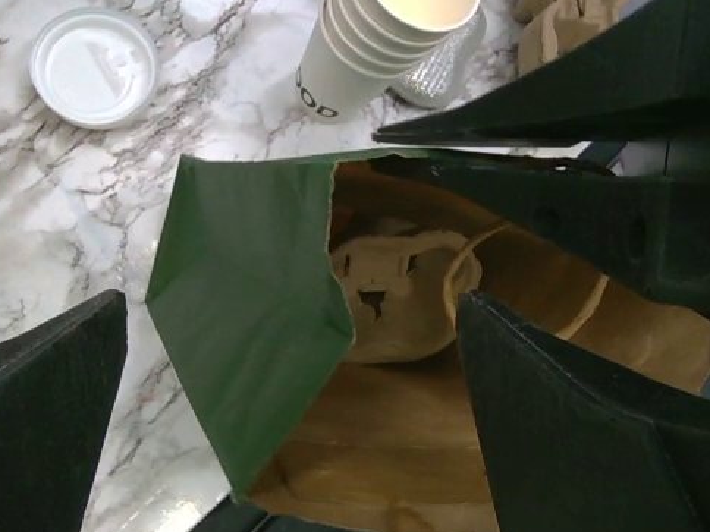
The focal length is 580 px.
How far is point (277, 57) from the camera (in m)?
0.516
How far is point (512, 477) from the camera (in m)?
0.108
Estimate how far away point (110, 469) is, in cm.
39.3
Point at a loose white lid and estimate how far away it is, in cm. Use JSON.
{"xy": [94, 66], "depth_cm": 43.9}
